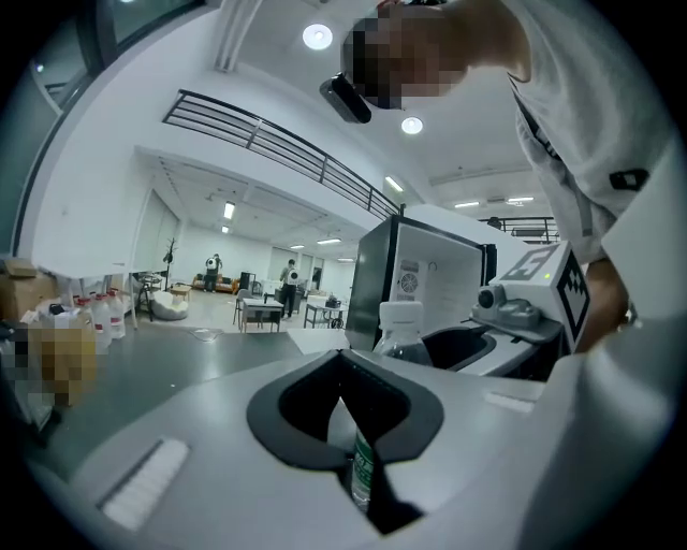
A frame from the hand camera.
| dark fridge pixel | 424,279 |
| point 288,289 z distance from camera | 4.7 metres |
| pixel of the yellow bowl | no yellow bowl visible |
